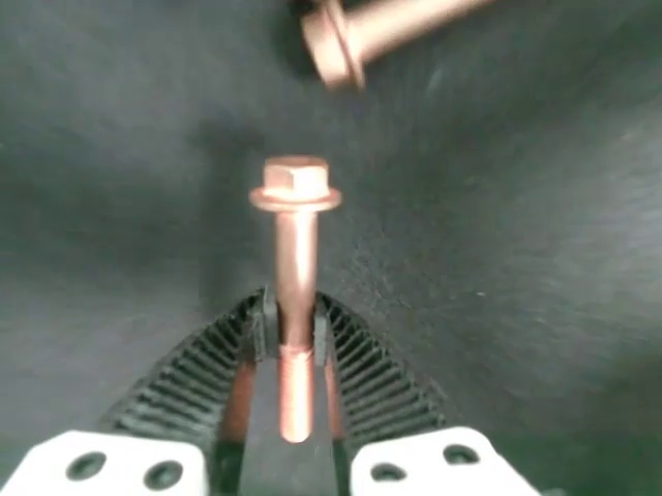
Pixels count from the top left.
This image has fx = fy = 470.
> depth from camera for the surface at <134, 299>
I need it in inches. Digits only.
6.0
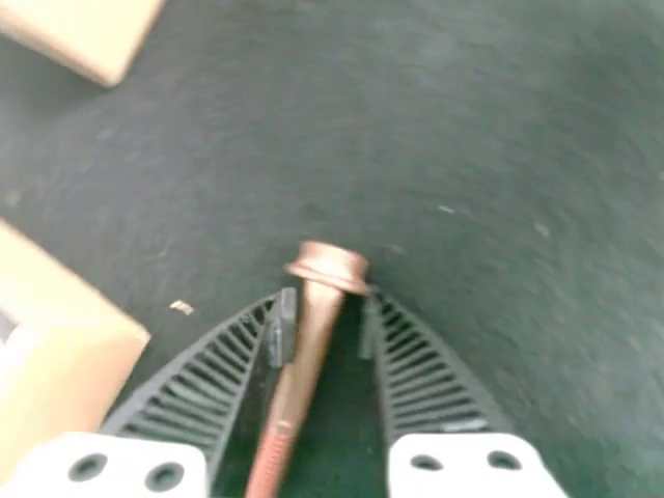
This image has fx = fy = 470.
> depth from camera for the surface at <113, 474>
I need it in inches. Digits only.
2.8
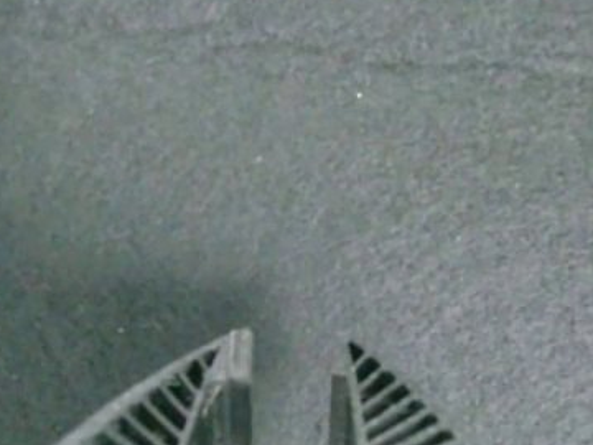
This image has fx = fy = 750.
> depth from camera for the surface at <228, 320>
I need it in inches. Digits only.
5.8
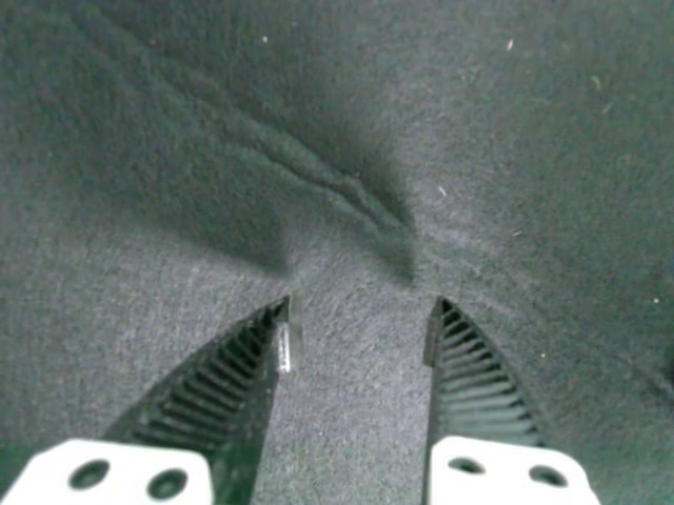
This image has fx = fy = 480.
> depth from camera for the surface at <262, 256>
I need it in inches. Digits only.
5.0
